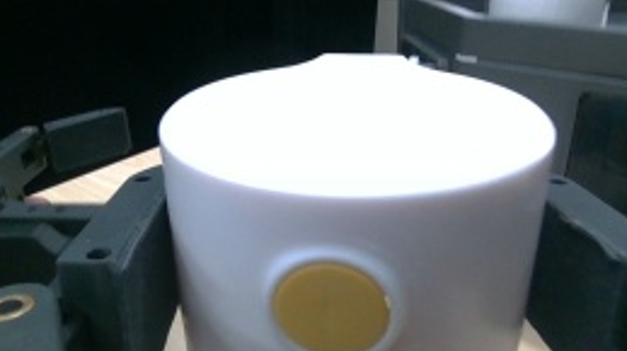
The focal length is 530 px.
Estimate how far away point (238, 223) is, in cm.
6.7
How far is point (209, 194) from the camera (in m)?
0.068
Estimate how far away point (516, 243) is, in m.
0.072
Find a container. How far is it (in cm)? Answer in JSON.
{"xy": [354, 277], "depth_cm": 6.5}
